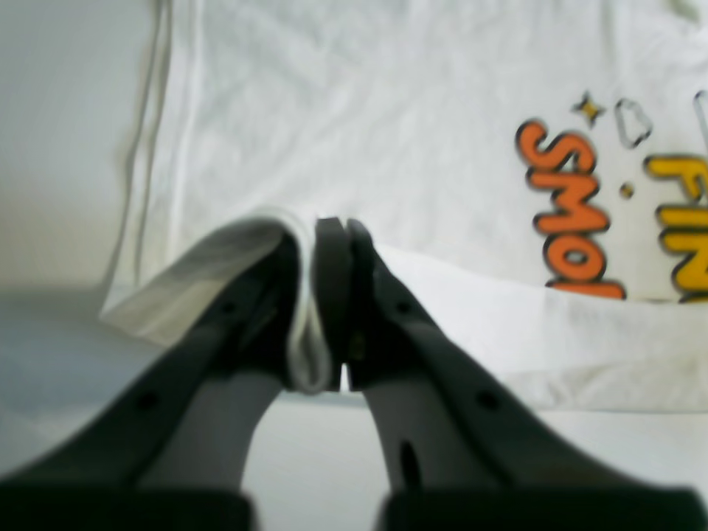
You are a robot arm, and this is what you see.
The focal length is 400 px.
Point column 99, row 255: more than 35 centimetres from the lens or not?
no
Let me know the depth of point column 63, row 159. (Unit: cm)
Depth: 21.6 centimetres.
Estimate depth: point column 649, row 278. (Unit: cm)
The depth is 29.1 centimetres.
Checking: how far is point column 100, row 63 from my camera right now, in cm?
The depth is 23.5 centimetres.
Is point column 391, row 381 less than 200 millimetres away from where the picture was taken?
yes
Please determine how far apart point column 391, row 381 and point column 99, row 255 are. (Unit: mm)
approx 193 millimetres
